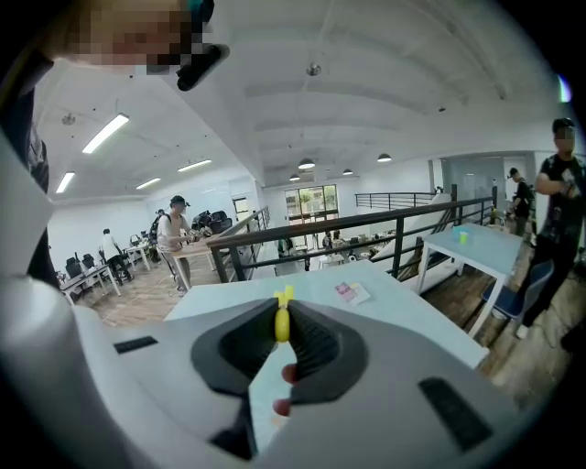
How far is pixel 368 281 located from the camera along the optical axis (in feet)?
2.029

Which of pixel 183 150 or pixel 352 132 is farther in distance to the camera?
pixel 352 132

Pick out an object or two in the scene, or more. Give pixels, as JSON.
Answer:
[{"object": "brush handle", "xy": [282, 321]}]

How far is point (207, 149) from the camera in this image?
399.7 cm

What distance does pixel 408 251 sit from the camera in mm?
1088

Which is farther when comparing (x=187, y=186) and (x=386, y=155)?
(x=187, y=186)

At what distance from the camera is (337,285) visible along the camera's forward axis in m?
0.647

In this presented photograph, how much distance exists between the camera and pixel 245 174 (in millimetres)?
4719

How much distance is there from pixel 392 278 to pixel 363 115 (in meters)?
5.000

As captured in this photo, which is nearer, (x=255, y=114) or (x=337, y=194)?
(x=255, y=114)

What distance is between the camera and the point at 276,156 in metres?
5.795

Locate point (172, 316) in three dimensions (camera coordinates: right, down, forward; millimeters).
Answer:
(-579, 426, 528)

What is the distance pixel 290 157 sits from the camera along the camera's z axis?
6.116 m

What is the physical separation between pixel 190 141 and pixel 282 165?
4346 millimetres

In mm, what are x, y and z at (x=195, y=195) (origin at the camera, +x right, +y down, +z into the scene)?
(-3450, -1464, 4678)

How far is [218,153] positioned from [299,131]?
9.502 feet

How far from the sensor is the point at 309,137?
450.6cm

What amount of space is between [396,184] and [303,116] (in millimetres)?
4617
